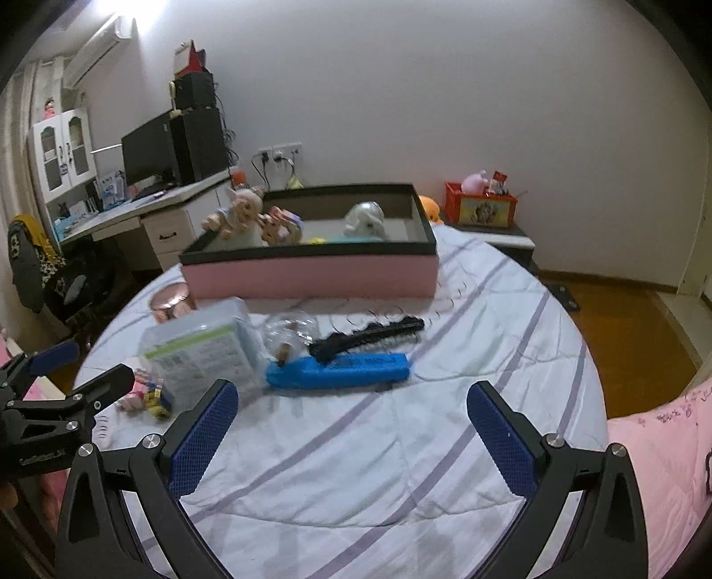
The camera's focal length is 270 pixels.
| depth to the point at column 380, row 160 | 121 cm |
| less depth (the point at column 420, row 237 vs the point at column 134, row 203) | the point at column 420, row 237 |
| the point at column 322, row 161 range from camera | 124 cm |
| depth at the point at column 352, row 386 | 18 cm |
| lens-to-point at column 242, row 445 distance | 15 cm |
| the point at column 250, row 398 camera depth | 18 cm |
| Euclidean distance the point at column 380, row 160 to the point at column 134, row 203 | 136 cm |
